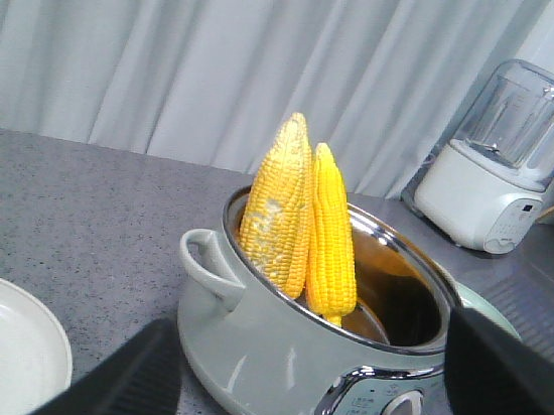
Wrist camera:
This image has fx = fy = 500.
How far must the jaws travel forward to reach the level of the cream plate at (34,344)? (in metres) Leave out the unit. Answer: 0.215
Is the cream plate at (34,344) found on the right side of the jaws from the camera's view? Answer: No
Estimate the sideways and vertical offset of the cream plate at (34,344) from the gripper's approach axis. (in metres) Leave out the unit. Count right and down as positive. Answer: (-0.201, 0.150)
